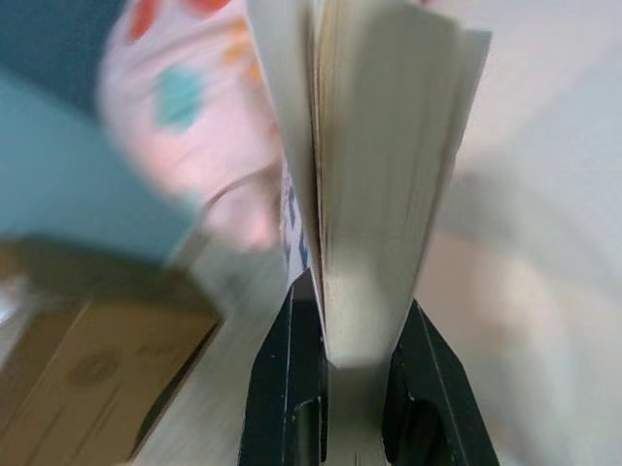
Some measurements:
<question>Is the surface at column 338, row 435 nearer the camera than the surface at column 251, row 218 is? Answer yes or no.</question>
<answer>Yes</answer>
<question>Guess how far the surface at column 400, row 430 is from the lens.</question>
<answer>0.068 meters</answer>
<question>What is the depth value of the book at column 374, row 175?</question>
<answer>0.060 meters</answer>
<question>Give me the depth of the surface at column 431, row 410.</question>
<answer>0.064 meters</answer>
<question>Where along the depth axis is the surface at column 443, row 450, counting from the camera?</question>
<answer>0.061 meters</answer>
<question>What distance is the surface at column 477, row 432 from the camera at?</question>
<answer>0.061 meters</answer>
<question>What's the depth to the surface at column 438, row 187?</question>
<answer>0.062 meters</answer>
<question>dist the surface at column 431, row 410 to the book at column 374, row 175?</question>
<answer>0.039 meters</answer>
